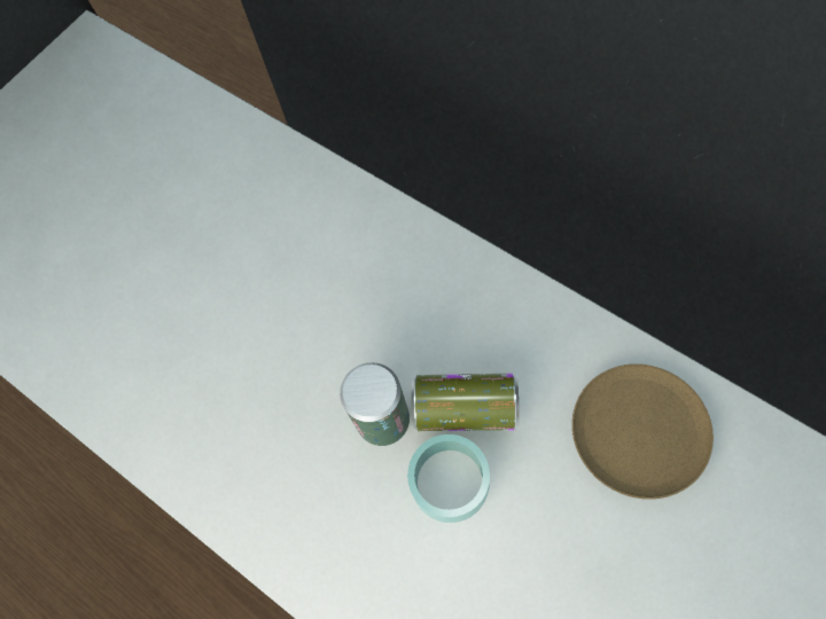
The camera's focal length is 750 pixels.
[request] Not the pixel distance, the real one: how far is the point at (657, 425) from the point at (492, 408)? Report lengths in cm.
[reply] about 20.2 cm
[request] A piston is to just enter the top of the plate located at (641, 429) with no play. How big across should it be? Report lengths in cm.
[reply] about 15.6 cm
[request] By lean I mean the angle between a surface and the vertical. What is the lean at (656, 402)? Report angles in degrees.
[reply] about 90°
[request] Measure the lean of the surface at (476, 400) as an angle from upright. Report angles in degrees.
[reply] about 77°
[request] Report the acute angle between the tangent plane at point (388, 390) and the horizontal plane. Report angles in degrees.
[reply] about 0°
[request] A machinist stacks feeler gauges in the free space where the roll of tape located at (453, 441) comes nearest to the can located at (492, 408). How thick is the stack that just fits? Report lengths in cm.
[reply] about 0.9 cm
